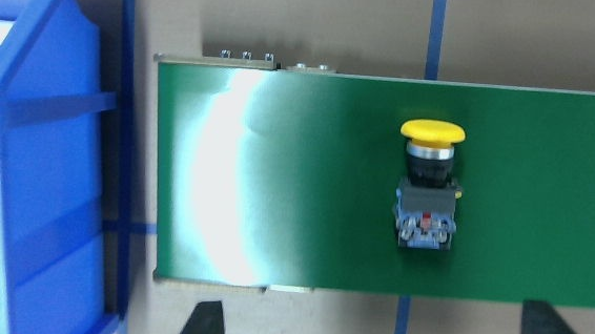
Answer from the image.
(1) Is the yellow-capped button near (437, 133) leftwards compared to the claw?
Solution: no
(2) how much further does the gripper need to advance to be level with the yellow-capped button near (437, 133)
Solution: 154mm
